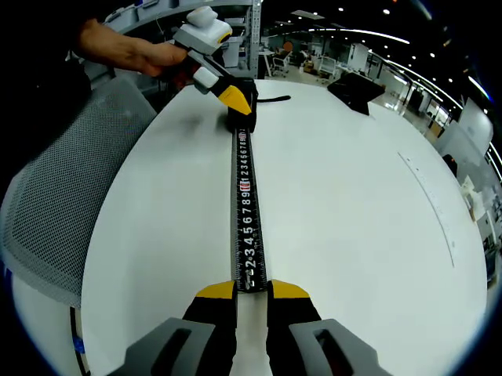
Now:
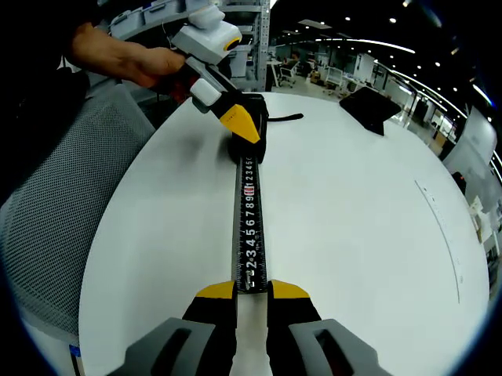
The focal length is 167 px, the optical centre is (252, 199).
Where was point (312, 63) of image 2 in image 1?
[305, 53]
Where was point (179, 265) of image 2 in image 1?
[183, 209]
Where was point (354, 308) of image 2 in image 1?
[341, 247]
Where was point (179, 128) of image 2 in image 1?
[179, 111]
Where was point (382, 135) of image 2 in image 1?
[367, 114]
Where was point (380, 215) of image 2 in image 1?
[361, 175]
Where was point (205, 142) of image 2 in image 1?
[205, 118]
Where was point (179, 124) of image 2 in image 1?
[179, 109]
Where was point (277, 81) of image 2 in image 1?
[270, 71]
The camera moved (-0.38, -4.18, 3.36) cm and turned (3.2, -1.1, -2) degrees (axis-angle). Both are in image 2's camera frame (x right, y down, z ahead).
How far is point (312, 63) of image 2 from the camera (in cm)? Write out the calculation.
Match in image 1: (305, 53)
Lens distortion: too large to triangulate
Depth ≈ 323.2 cm
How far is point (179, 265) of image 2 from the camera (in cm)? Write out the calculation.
Match in image 1: (183, 209)
Lens distortion: too large to triangulate
Depth ≈ 13.2 cm
